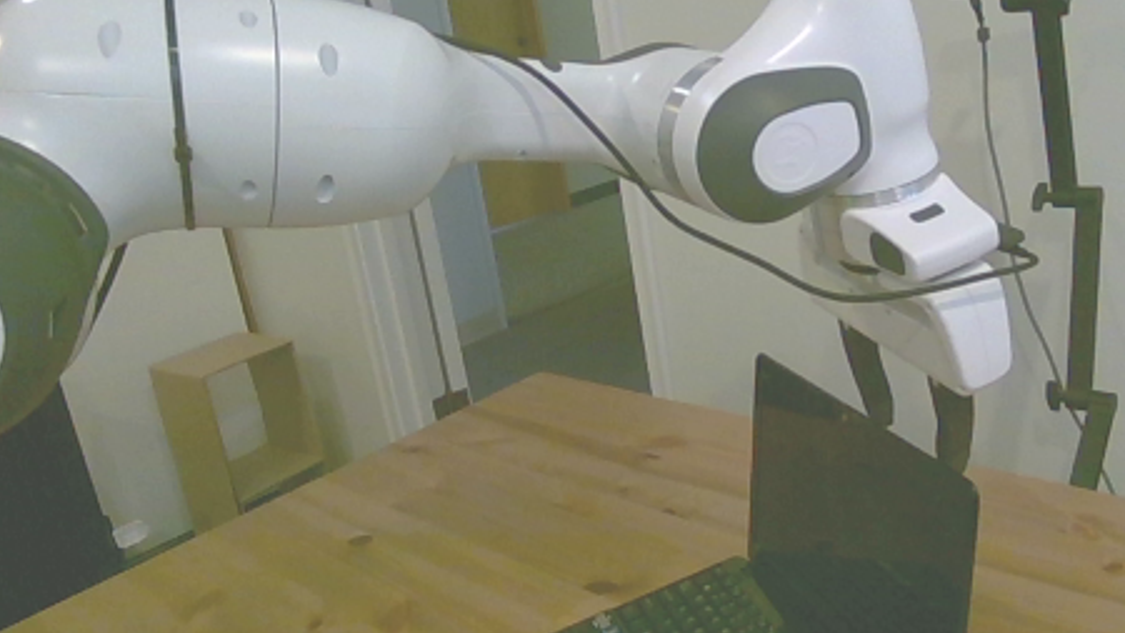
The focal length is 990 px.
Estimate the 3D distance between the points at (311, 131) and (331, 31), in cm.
4.5
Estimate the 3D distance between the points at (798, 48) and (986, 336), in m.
0.20
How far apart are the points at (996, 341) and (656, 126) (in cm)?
23.8
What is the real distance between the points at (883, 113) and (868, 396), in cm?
25.1
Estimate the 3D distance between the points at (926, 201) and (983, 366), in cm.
10.5
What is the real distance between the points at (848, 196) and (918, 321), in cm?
9.0
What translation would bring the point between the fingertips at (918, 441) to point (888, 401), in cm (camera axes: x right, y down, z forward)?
-1.6, -2.5, 3.0
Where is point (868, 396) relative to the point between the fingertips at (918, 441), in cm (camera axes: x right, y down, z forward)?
-3.2, -3.0, 2.3
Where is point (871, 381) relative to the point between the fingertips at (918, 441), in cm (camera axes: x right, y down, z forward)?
-3.1, -4.2, 1.8
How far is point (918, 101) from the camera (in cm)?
58.6
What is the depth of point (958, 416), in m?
0.65
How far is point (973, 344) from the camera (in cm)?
58.1
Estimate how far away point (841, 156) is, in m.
0.55
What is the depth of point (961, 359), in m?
0.58
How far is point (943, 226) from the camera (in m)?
0.58
